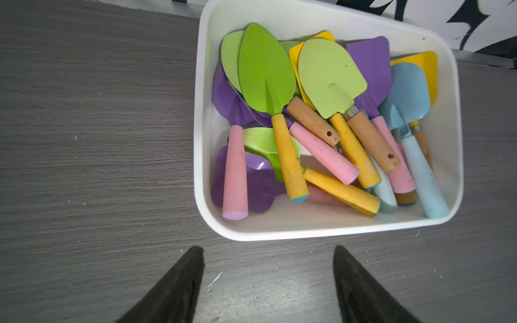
left or right from the fingertips to the shallow white plastic storage box at <293, 19>: right
left or right from the fingertips to the pink handle at <343, 169>: right
left or right from the fingertips to the shovel at <406, 104>: right
the pink handle at <343, 169> ahead of fingertips along the approach axis: 12.1cm
